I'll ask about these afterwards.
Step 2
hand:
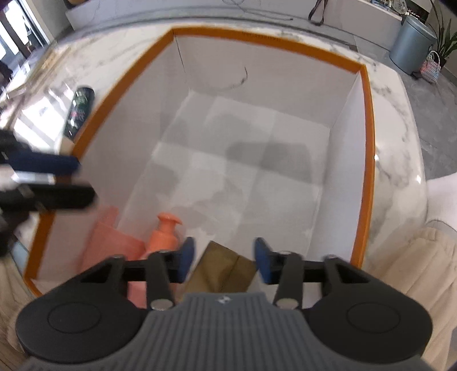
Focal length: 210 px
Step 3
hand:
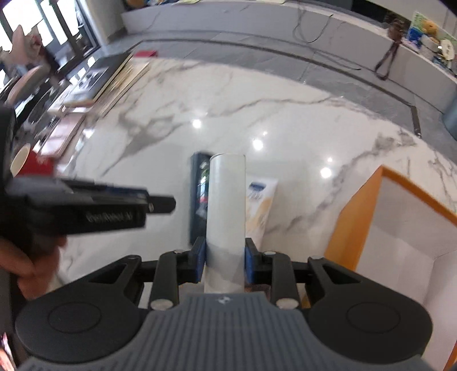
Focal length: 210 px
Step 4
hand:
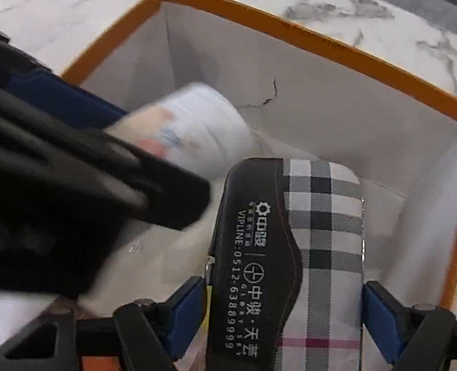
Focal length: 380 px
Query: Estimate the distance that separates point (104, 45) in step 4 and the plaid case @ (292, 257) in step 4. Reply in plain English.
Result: The real-world distance between point (104, 45) in step 4 and the plaid case @ (292, 257) in step 4 is approximately 15.7 cm.
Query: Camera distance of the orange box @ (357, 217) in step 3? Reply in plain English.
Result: The orange box @ (357, 217) in step 3 is at a depth of 18.5 cm.
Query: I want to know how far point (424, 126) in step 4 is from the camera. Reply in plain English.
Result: In camera coordinates, point (424, 126) in step 4 has a depth of 21.0 cm.
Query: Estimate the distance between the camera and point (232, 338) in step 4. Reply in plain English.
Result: The depth at point (232, 338) in step 4 is 12.1 cm.
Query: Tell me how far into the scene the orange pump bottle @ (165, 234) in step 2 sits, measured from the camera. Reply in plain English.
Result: The camera sees the orange pump bottle @ (165, 234) in step 2 at a depth of 19.1 cm.
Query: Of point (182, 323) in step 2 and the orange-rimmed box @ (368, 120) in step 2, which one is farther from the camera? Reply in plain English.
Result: Comparing how far the orange-rimmed box @ (368, 120) in step 2 and point (182, 323) in step 2 are from the camera, the farther is the orange-rimmed box @ (368, 120) in step 2.
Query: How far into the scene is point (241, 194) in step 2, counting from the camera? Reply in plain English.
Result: The depth of point (241, 194) in step 2 is 23.3 cm.
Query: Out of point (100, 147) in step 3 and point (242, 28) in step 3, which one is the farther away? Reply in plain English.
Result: Between point (100, 147) in step 3 and point (242, 28) in step 3, the object deeper in the scene is point (242, 28) in step 3.
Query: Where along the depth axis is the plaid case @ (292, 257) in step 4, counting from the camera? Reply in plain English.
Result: Relative to the camera, the plaid case @ (292, 257) in step 4 sits at a depth of 12.8 cm.
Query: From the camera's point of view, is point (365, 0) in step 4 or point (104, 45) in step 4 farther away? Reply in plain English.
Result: Of point (104, 45) in step 4 and point (365, 0) in step 4, the more remote from the camera is point (365, 0) in step 4.
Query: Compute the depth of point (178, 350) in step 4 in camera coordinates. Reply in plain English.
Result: Looking through the camera, point (178, 350) in step 4 is about 9.7 cm away.
